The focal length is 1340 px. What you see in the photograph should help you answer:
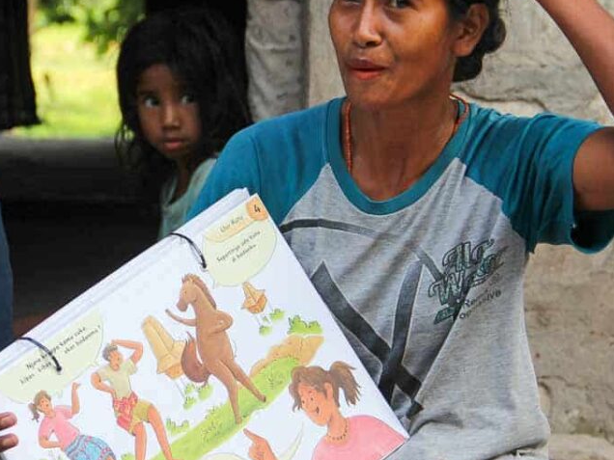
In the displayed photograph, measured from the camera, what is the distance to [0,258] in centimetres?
220

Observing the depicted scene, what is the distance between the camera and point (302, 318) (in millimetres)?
1849

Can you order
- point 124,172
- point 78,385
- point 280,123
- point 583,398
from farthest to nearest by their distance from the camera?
point 124,172, point 583,398, point 280,123, point 78,385

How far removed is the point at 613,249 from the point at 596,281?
8cm

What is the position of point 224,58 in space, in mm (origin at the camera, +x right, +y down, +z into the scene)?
(-216, -450, 3519)

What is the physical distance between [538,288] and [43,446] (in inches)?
68.1

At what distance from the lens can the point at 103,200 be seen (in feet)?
22.4

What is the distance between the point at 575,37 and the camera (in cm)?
180

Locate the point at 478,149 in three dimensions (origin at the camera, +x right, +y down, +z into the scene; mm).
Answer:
(243, -114, 1925)

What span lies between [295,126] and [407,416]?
1.50ft

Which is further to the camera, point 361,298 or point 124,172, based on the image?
point 124,172

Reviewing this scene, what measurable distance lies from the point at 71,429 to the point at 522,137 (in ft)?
2.43

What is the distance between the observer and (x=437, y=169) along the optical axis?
6.28 feet

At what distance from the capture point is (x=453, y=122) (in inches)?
77.3

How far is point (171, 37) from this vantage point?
3453 millimetres

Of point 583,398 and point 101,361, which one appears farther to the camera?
point 583,398

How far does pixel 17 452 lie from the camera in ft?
5.38

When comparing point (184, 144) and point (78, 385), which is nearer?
point (78, 385)

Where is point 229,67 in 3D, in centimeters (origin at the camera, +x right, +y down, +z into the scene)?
(-20, -42, 352)

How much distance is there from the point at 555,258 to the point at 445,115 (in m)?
1.26

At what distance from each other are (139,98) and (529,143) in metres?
1.77

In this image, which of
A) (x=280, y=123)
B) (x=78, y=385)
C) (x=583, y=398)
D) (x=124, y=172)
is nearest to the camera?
(x=78, y=385)

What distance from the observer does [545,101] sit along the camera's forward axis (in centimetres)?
309
